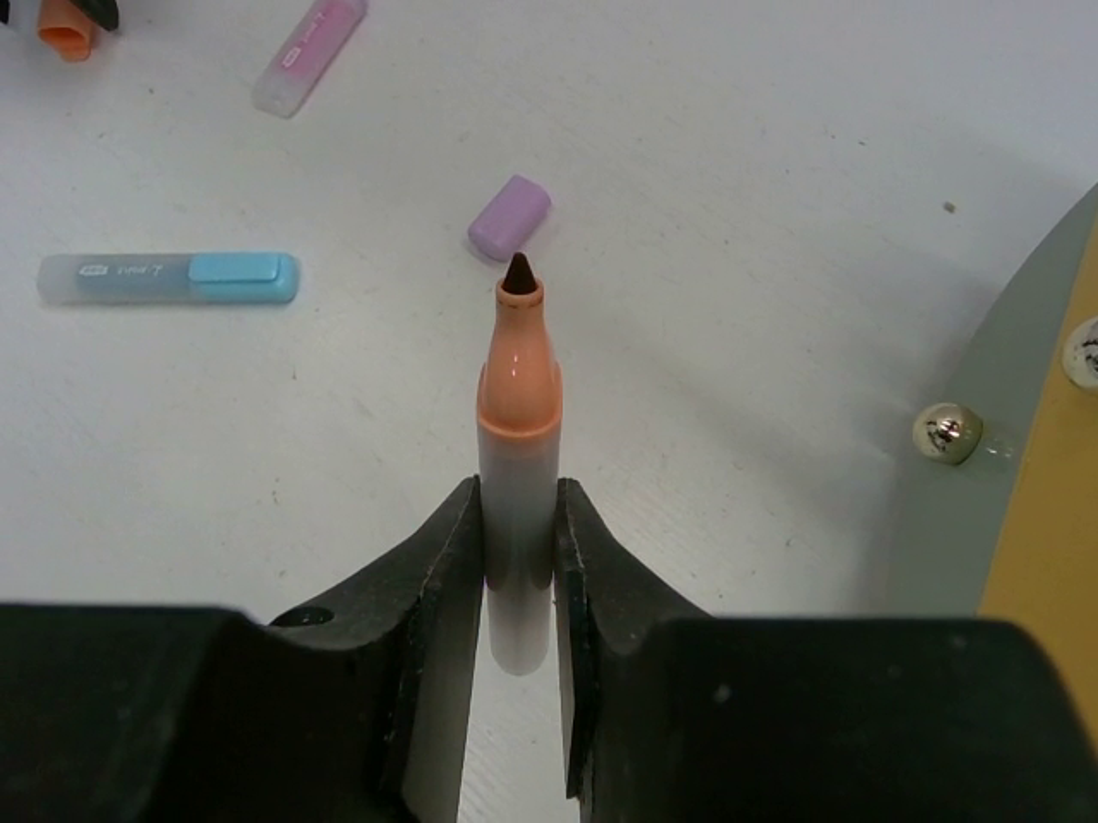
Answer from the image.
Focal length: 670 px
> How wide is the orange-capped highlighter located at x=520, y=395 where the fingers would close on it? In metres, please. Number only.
0.013
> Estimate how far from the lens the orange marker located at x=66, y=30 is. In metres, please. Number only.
0.352
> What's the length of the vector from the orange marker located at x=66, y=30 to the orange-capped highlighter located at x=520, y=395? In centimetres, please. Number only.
40.7
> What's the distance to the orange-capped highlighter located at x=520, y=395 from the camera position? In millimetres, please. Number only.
106
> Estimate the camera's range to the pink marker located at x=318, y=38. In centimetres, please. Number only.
35.0
